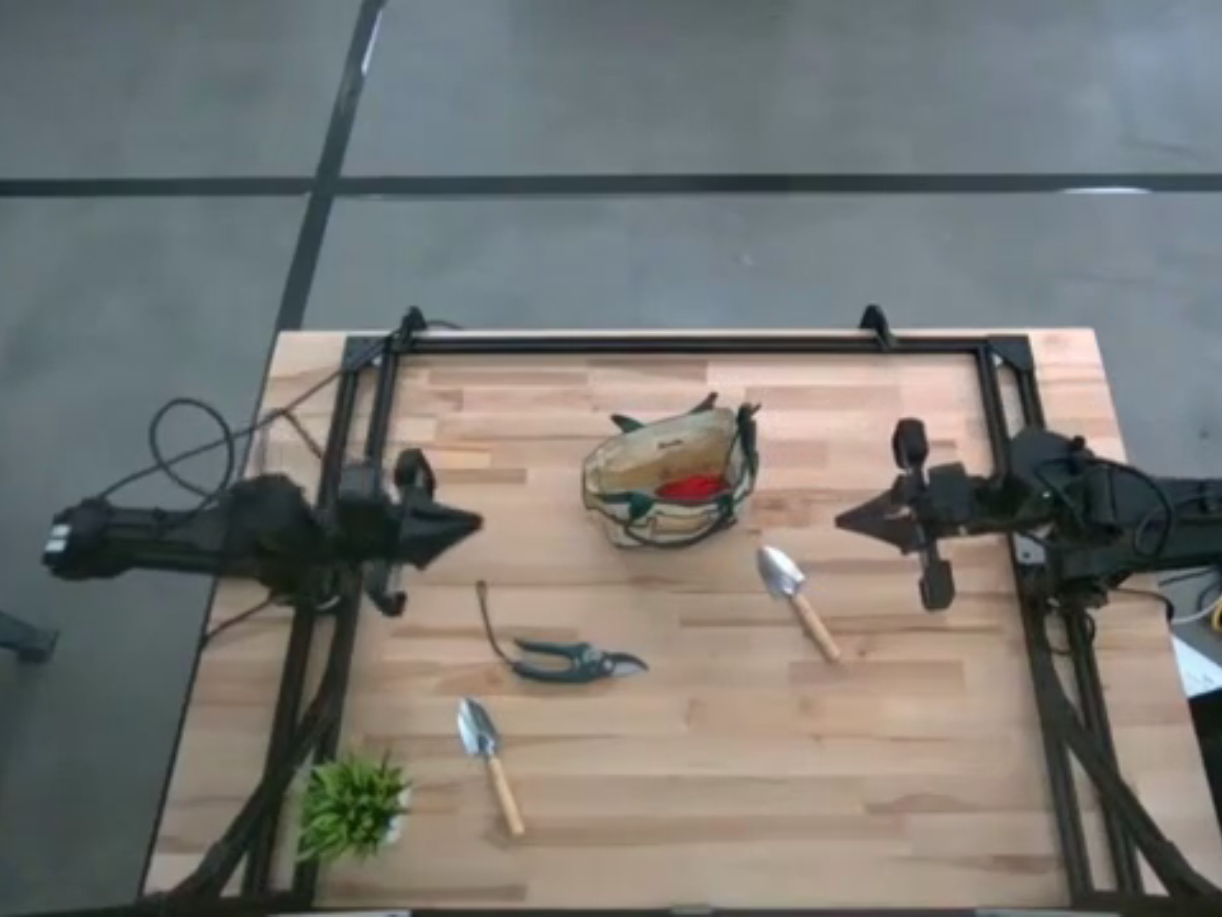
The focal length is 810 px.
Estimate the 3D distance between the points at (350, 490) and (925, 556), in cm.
56.2
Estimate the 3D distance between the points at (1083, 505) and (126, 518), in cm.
95.7
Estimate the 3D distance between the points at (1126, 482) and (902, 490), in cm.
21.0
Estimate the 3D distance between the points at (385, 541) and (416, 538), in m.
0.03
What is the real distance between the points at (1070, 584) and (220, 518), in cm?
92.3
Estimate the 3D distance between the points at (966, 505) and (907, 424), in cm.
12.0
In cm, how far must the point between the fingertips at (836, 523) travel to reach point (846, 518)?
1.2
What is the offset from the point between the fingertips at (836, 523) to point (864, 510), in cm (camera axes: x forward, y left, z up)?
-1.0, -2.6, 1.4
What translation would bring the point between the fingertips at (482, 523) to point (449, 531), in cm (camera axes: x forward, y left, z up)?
-1.5, 3.0, -0.7
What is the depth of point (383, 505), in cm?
83.0
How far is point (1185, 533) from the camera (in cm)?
85.7
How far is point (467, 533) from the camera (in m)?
0.83
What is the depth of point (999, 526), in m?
0.79
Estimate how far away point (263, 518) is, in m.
0.75
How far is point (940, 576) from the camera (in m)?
0.77
